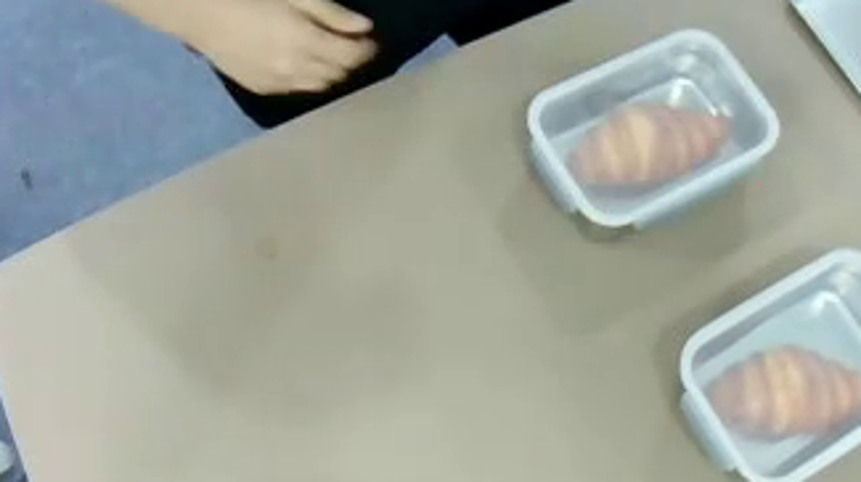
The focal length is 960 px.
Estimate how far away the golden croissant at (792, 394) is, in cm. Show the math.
Real span ≈ 7.0 cm
Edges: (786, 347), (798, 436)
Span in the image = √((798 − 786)² + (436 − 347)²) = 90 px
Depth = focal length × real span / span in the image = 960 × 7.0 / 90 = 74.7 cm
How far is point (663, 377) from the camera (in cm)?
75.1
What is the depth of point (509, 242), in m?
0.784
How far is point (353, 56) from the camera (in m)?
0.746
